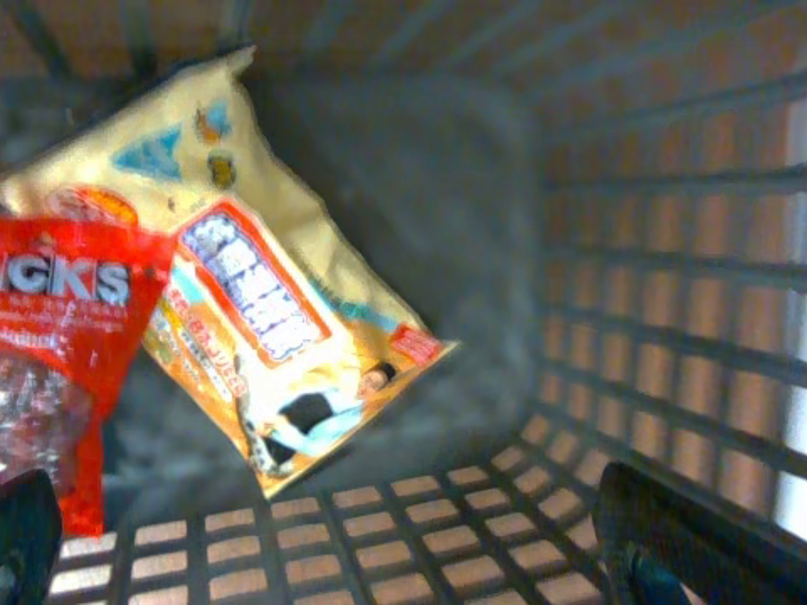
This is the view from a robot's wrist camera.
Query: In the direction the gripper is pointing, how far off is the packet at pixel (286, 338)? Roughly is fine. Use a full sentence.
Result: Depth-wise, along the approach, the packet at pixel (286, 338) lies in front of the fingers by 6 inches.
Query: Say whether the arm needs to shift left or right to align with the packet at pixel (286, 338). Use a full sentence.
Result: The lateral correction needed for the packet at pixel (286, 338) is to the left.
